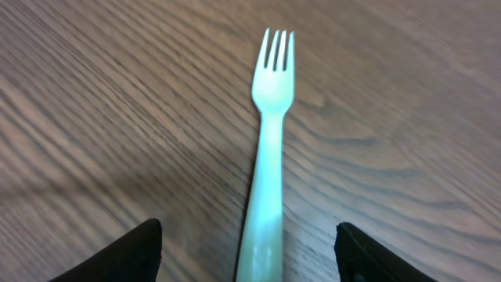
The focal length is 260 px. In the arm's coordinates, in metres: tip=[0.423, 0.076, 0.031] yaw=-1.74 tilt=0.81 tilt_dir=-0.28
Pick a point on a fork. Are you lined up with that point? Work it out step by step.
Fork: at (260, 258)
Where the gripper would land if lowered straight down: (240, 232)
Error right in the image: about 0.010 m
Error up in the image: about -0.012 m
Image right, in the arm's axes = (cos(yaw), sin(yaw)) = (cos(-1.74), sin(-1.74)) = (-0.168, -0.986)
Image up, in the arm's axes = (-sin(yaw), cos(yaw)) = (0.986, -0.168)
Move = error right * image right + error up * image up = 0.010 * (-0.168, -0.986) + (-0.012) * (0.986, -0.168) = (-0.014, -0.008) m
Target = tip + move = (0.423, 0.076) + (-0.014, -0.008) = (0.409, 0.068) m
Length of the move = sqrt((-0.014)^2 + (-0.008)^2) = 0.016 m
Lined up (within 0.02 m)? 0.016 < 0.02, so yes
